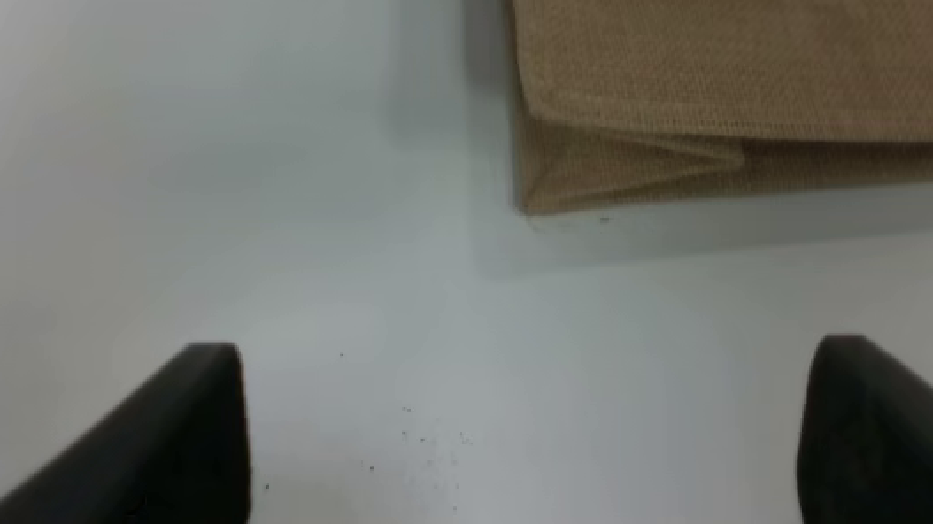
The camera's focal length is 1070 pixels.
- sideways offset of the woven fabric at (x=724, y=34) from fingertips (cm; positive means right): 8
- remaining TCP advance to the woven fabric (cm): 26
